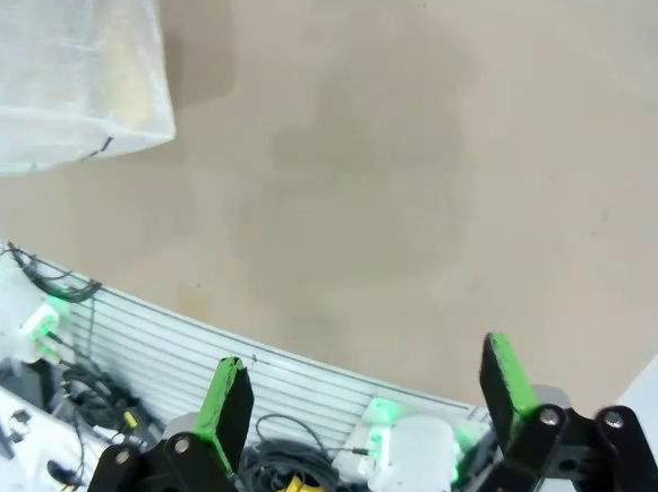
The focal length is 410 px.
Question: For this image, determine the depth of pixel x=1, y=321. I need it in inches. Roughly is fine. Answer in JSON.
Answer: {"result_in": 21}

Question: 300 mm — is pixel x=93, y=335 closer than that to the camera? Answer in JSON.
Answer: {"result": false}

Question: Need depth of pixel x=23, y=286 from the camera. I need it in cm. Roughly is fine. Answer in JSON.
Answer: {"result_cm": 61}

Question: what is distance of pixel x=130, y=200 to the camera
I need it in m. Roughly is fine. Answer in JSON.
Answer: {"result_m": 0.41}

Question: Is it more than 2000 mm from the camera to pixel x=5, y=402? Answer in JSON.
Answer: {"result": false}

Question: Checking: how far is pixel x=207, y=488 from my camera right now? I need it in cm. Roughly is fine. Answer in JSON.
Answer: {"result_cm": 8}

